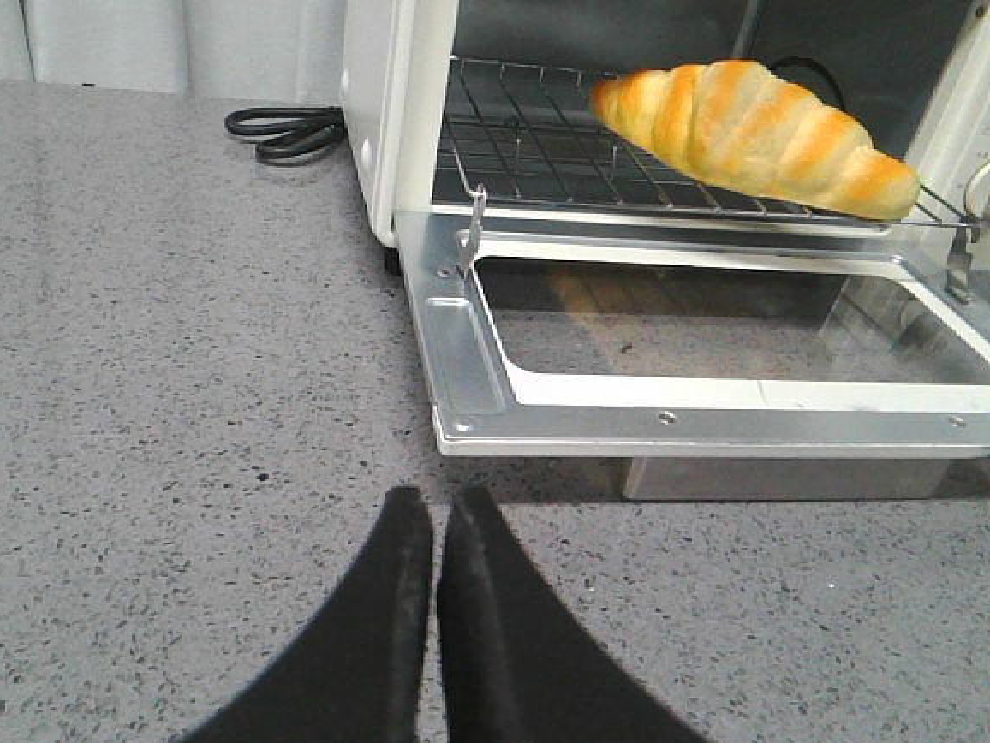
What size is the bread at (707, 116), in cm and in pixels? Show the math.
Real size ~ 15.3 cm
Edge pixels: (594, 85), (915, 173)
Size in pixels = sqrt((915 - 594)**2 + (173 - 85)**2) = 333 px
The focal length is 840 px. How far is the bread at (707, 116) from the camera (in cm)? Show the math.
Distance = focal length * real size / size in pixels = 840 * 15.3 / 333 = 38.6 cm
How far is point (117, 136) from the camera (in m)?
0.55
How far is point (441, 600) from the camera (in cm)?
10.4
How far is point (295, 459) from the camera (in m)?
0.31
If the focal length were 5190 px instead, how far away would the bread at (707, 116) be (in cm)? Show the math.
Distance = focal length * real size / size in pixels = 5190 * 15.3 / 333 = 238.5 cm
